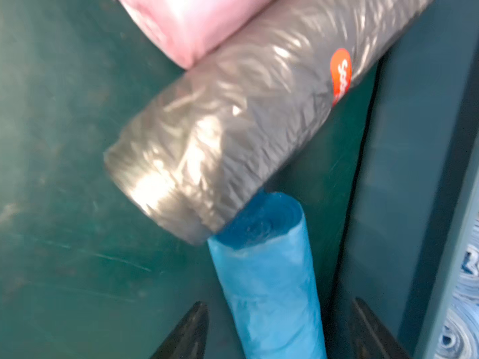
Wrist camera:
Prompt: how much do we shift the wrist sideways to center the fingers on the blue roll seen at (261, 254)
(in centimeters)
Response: Maybe 0.7 cm left.

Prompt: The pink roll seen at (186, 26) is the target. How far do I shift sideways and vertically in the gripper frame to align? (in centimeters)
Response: Shift 2.8 cm left and 9.9 cm up.

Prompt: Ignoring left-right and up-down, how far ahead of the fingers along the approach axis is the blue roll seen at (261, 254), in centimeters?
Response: 0.5 cm forward.

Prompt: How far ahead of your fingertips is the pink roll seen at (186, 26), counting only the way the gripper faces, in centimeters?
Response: That'd be 1.5 cm.

